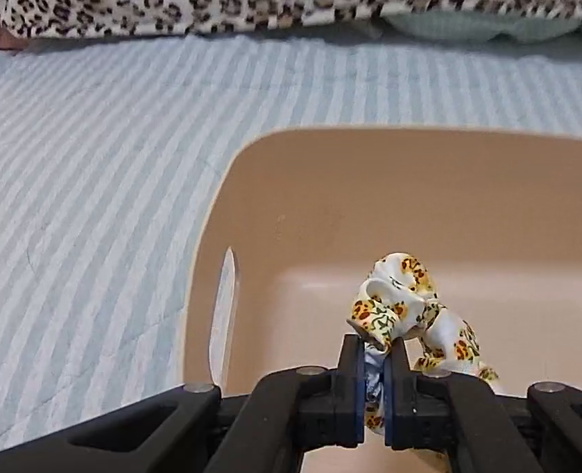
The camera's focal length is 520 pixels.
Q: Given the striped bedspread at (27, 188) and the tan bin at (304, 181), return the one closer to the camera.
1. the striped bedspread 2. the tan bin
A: 2. the tan bin
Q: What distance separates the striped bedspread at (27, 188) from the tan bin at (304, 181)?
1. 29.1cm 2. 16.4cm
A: 1. 29.1cm
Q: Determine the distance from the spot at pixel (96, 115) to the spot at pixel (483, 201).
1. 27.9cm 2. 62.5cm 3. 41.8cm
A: 3. 41.8cm
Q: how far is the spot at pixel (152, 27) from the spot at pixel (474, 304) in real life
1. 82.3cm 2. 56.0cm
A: 2. 56.0cm
